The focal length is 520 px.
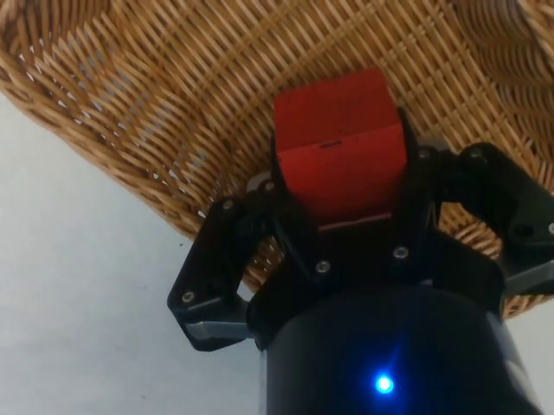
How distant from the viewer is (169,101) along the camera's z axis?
264 millimetres

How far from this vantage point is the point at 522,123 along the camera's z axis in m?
0.28

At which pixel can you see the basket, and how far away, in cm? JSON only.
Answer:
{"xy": [139, 95], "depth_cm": 25.3}

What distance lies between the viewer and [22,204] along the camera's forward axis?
32.3cm

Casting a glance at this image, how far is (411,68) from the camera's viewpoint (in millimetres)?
269

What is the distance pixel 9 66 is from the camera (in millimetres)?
209

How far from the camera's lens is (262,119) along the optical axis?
27.9 centimetres

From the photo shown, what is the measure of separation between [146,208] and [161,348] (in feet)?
0.46

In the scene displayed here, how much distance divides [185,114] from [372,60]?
0.10m

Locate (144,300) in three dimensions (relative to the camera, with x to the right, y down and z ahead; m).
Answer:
(-0.096, 0.060, 0.380)

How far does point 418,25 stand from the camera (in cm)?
25.7

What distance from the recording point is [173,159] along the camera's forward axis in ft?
0.85

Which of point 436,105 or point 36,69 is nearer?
point 36,69

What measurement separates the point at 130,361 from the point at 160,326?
51 millimetres

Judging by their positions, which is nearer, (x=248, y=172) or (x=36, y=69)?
(x=36, y=69)

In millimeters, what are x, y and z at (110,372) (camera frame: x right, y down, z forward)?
(-137, 127, 432)

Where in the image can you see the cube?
(339,143)

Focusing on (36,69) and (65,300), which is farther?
(65,300)

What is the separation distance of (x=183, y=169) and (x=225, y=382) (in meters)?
0.25
